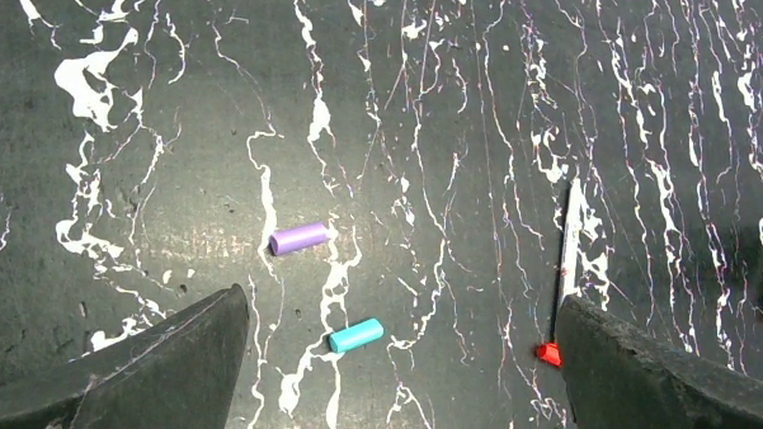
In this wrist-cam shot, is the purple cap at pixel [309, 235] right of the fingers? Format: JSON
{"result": false}
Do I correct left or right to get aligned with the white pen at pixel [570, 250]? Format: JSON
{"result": "right"}
